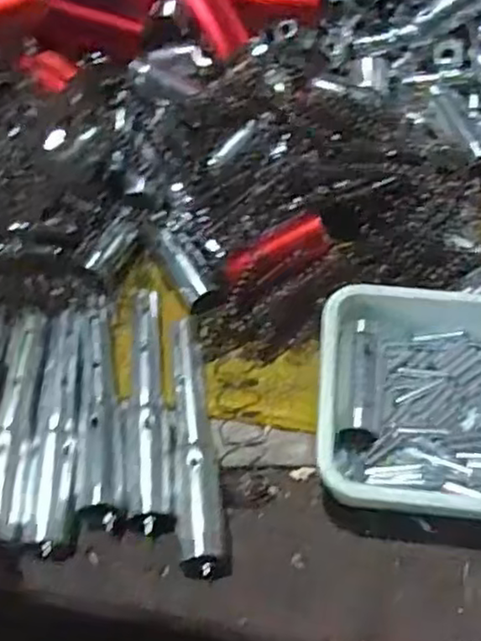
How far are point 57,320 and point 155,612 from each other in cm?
18.0

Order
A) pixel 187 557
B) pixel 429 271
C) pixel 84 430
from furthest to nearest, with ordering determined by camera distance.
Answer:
pixel 429 271
pixel 84 430
pixel 187 557

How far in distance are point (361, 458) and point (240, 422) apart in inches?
2.75

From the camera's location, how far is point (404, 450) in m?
0.369

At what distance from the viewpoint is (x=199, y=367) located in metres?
0.390

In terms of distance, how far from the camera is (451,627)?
0.330 meters

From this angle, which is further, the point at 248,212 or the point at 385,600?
the point at 248,212

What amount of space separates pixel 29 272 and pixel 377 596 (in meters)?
0.284

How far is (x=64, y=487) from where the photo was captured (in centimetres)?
34.7

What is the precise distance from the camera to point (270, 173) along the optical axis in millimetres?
439

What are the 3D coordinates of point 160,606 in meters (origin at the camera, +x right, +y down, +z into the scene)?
(-0.041, 0.146, 0.337)

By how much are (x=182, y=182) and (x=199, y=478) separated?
0.633 ft

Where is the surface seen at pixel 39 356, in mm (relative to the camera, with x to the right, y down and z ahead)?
(-120, 22, 394)

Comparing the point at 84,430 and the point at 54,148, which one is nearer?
the point at 84,430

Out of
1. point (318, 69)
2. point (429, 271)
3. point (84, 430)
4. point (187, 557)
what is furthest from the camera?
point (318, 69)

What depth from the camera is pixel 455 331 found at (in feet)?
1.328

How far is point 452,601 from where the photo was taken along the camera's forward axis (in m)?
0.336

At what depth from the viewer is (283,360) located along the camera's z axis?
40.9 cm

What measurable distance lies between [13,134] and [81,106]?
1.94 inches

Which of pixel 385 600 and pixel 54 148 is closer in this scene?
pixel 385 600

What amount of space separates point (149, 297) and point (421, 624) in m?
0.238

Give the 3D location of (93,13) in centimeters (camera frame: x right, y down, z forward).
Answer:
(-8.9, -18.6, 41.3)

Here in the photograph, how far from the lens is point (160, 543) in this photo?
350 millimetres
